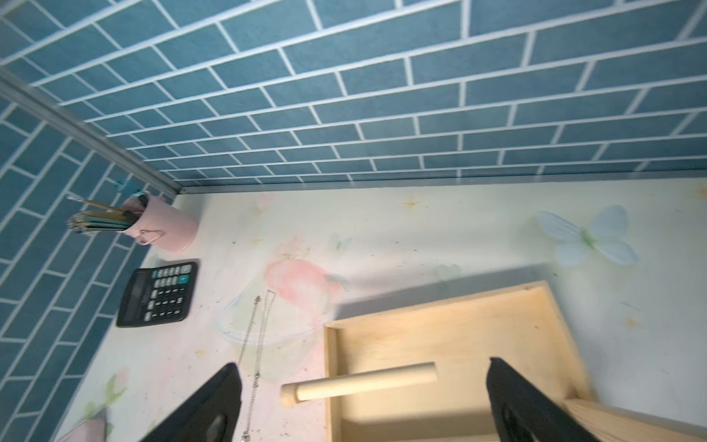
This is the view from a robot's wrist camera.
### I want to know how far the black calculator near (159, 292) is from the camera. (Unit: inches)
20.9 in

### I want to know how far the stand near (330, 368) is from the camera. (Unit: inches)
14.2 in

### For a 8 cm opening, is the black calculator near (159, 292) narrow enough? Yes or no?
no

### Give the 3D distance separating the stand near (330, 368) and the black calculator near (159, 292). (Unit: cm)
42.6 cm

